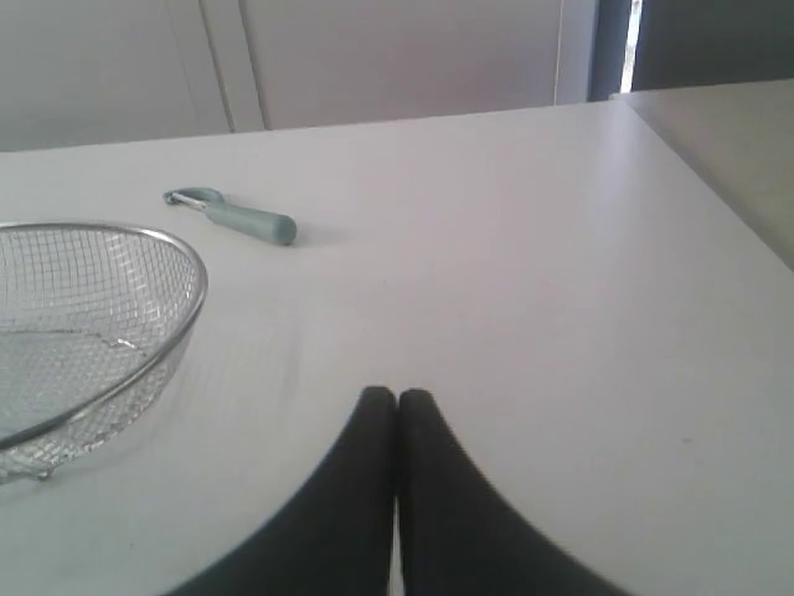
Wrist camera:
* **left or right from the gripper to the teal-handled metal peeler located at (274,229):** left
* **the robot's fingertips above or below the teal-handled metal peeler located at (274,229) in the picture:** below
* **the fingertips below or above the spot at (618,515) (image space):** above
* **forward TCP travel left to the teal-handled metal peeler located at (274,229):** 15 in
